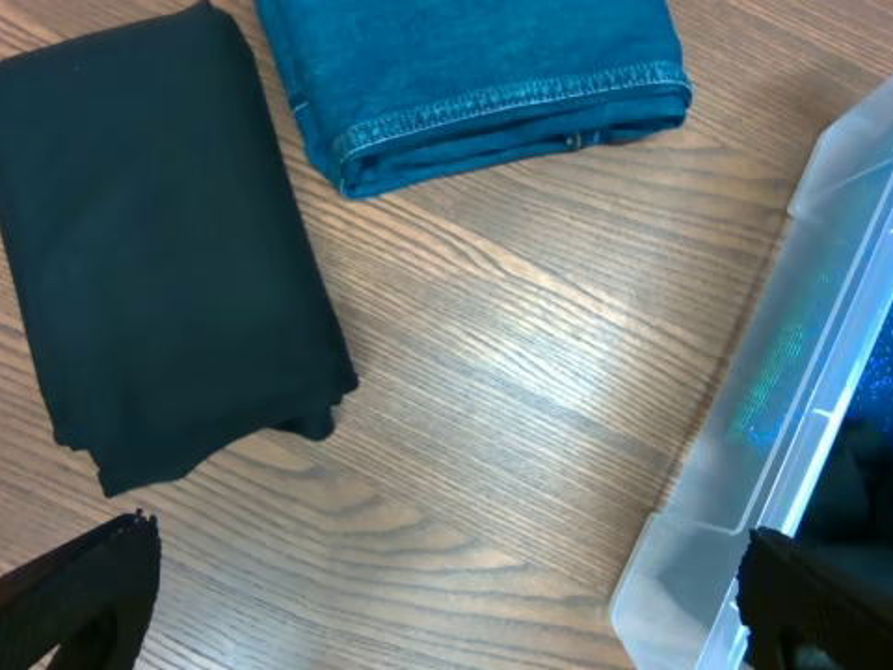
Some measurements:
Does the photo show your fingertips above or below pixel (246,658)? Above.
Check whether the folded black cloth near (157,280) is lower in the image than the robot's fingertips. No.
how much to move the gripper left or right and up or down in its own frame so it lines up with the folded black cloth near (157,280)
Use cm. Left 14.5 cm, down 3.5 cm.
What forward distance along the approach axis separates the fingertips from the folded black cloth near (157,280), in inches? 8.4 in.
